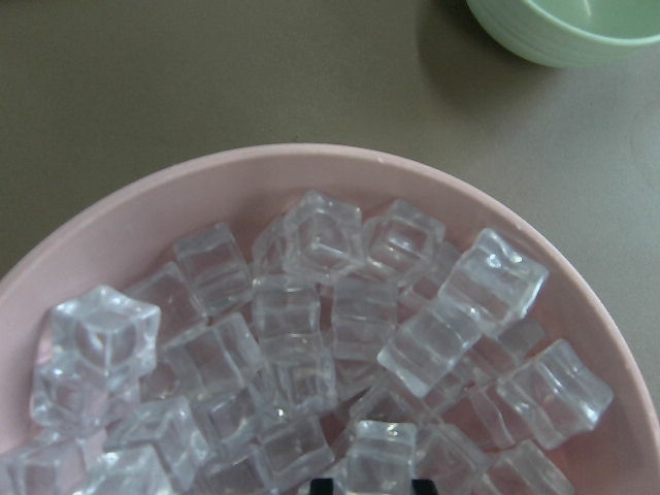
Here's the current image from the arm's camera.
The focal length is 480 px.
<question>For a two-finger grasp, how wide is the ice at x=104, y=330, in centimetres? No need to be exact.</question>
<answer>3</answer>
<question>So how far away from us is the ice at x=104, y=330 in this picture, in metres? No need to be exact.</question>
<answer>0.14</answer>
